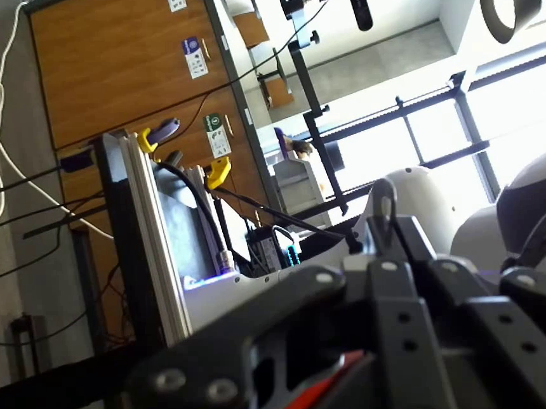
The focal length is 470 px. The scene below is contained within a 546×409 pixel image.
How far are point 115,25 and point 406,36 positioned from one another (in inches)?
128.92

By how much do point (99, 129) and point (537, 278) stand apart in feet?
7.075

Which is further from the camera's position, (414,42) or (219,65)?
(414,42)

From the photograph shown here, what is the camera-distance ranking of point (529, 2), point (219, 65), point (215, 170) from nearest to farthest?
point (215, 170) → point (219, 65) → point (529, 2)

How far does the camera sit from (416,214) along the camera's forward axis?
1.886 feet

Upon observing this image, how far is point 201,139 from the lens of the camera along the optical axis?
1.905 meters

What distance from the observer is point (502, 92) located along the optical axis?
4469 mm

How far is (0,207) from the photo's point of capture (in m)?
1.729

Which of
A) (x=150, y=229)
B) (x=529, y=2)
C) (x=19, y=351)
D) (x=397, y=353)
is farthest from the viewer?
(x=529, y=2)

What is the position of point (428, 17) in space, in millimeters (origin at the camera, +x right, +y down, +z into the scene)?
(1546, -1868, 4513)

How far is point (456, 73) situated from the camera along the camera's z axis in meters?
4.555

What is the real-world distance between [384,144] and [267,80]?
135.9 cm

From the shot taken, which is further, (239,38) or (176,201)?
(239,38)

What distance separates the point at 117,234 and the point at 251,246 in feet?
1.582

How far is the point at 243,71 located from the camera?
86.76 inches

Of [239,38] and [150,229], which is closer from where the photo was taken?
[150,229]

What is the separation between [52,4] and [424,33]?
3475mm

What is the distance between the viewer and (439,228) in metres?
0.568

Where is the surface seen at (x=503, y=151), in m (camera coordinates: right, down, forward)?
(2.225, -0.510, 4.341)

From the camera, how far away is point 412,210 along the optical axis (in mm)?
577

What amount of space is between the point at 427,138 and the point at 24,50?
12.002 feet

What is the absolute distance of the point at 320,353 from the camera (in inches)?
4.84

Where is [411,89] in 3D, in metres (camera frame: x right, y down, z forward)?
(1.397, -1.164, 4.604)
